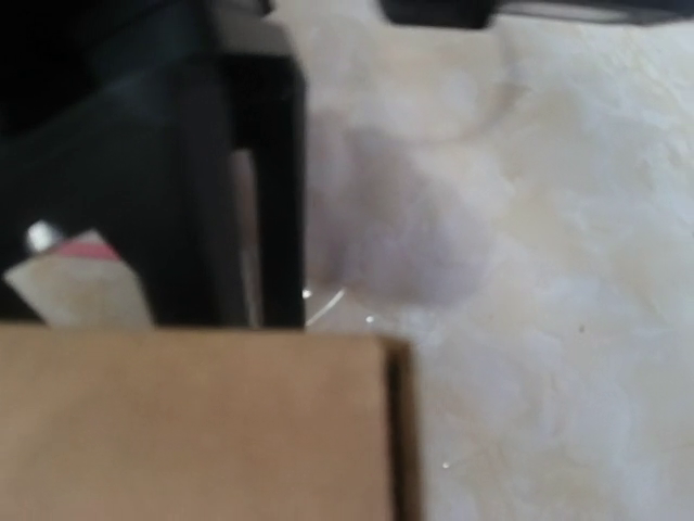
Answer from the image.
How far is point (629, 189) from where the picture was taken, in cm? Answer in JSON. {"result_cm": 18.0}
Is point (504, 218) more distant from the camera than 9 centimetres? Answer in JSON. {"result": true}
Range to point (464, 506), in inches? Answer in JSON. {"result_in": 5.6}
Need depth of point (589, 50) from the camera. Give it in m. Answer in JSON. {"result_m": 0.197}
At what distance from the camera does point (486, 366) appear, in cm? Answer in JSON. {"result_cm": 15.5}
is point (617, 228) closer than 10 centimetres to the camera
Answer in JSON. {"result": false}
